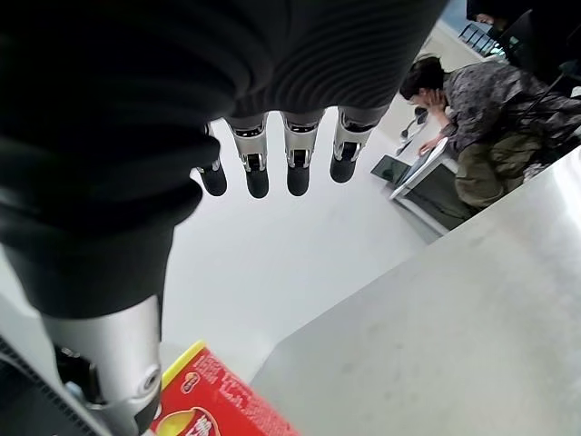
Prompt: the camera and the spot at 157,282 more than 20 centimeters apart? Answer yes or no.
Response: no

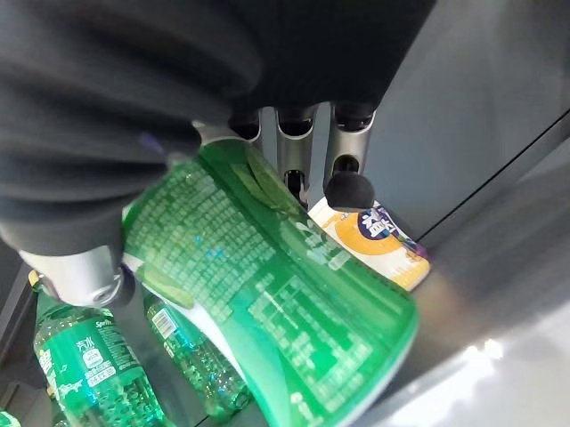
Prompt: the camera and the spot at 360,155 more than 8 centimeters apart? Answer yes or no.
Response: yes

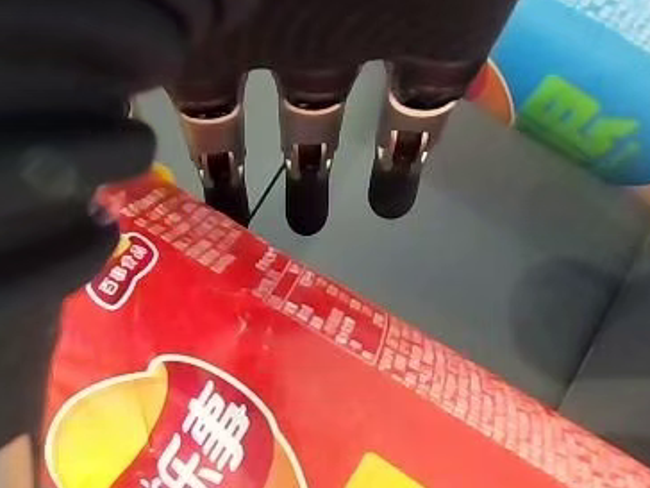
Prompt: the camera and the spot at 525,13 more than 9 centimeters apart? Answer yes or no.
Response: yes

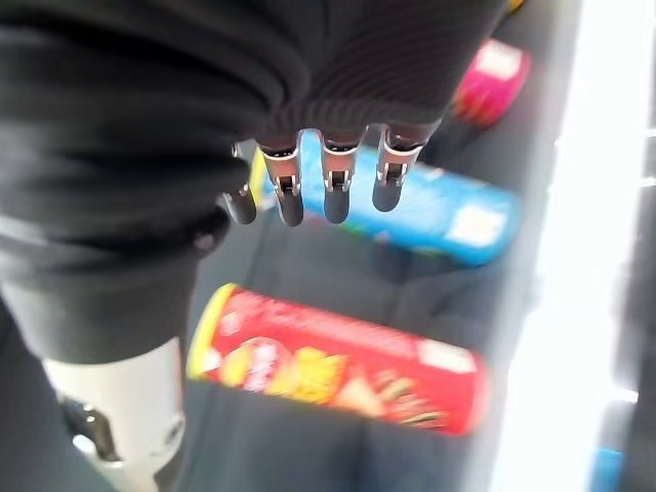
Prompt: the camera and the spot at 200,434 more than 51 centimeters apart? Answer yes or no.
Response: no

